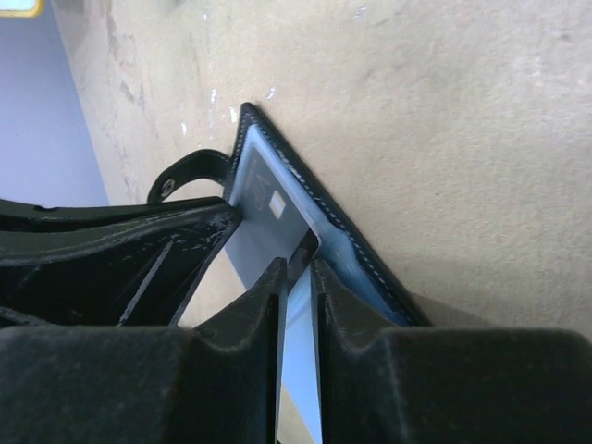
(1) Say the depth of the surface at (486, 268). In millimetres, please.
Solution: I'd say 95mm.
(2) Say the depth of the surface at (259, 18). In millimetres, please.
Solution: I'd say 141mm.
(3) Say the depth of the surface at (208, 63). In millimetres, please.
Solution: I'd say 185mm.
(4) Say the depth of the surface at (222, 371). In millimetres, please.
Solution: I'd say 45mm.
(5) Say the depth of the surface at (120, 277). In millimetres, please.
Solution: I'd say 150mm.
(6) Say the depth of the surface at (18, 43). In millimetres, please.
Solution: I'd say 503mm.
